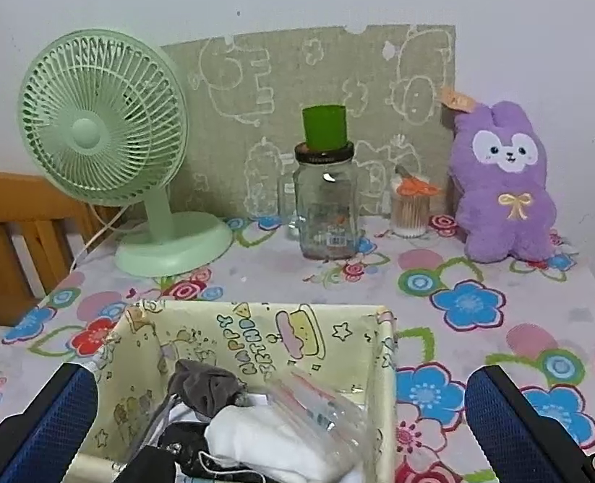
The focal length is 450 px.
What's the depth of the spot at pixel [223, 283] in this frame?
Estimated at 54.1 centimeters.
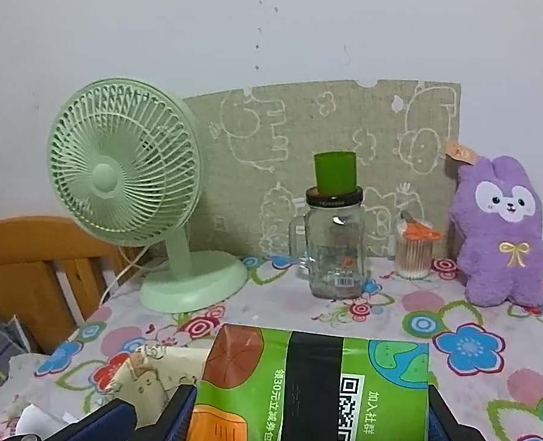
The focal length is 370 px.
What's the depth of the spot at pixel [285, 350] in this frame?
Estimated at 11.1 centimeters.
